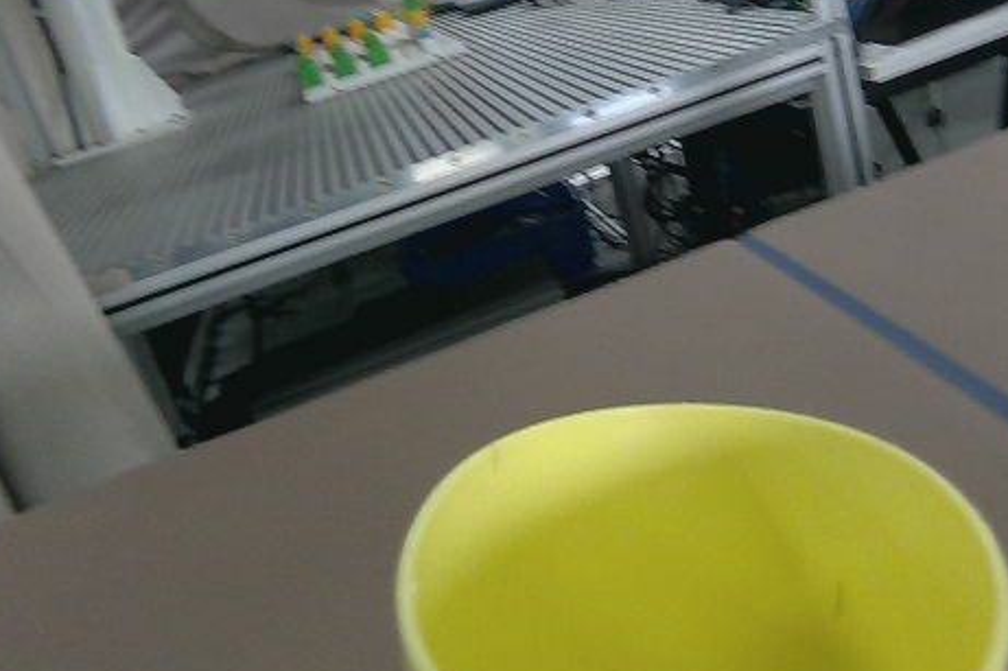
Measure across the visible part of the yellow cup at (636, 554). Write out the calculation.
Real size ≈ 7.8 cm
Endpoints: (403, 554), (1002, 554)
Size in the image = 1002 − 403 = 599 px
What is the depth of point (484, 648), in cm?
14.9
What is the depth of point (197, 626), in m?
0.408
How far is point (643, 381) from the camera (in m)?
0.487
